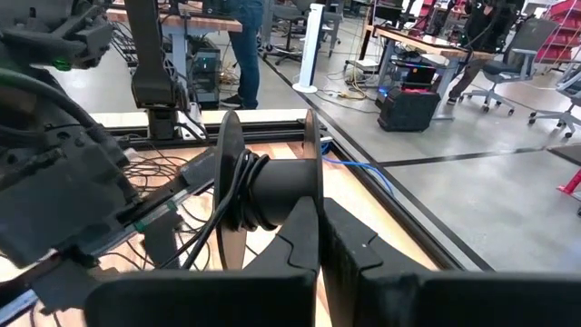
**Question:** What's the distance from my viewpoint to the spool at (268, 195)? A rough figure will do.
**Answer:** 0.12 metres

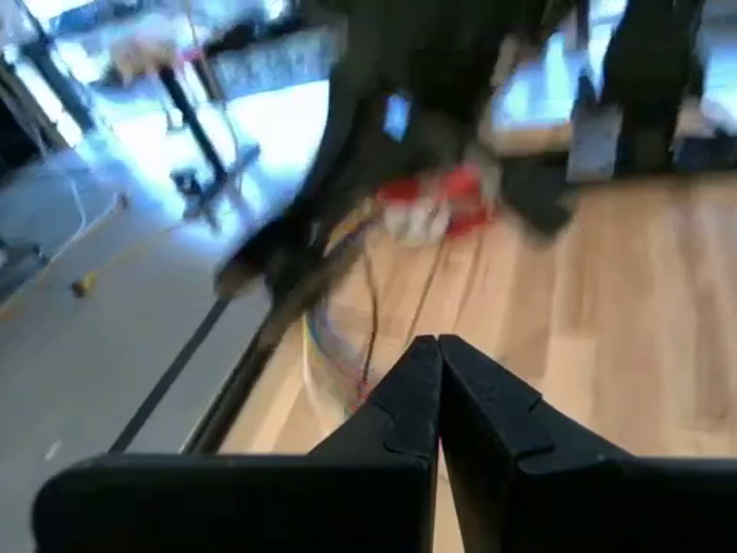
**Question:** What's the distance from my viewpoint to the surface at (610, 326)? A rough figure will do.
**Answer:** 0.41 metres

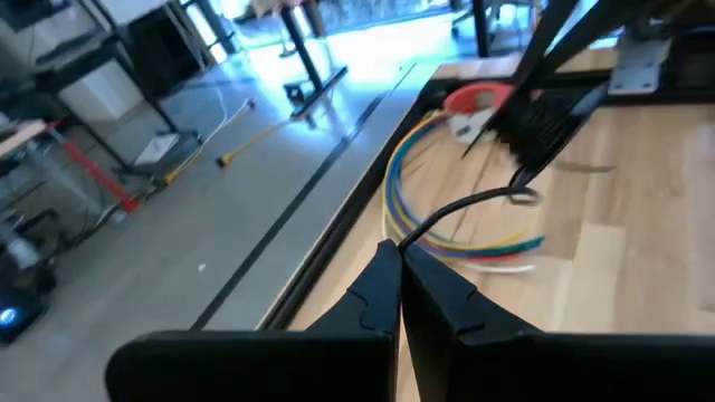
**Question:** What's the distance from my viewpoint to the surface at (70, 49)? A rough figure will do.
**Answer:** 2.57 metres

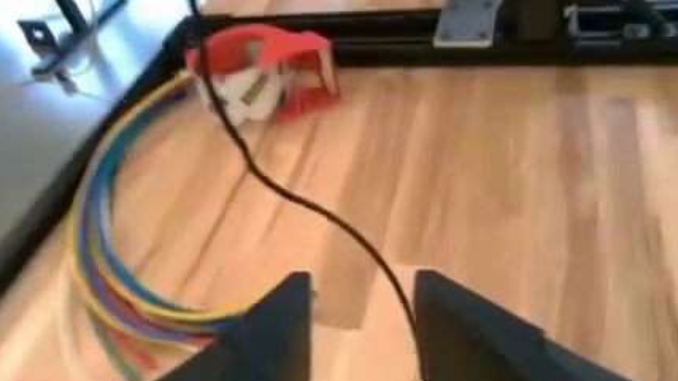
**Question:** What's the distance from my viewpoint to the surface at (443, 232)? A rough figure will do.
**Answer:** 0.35 metres

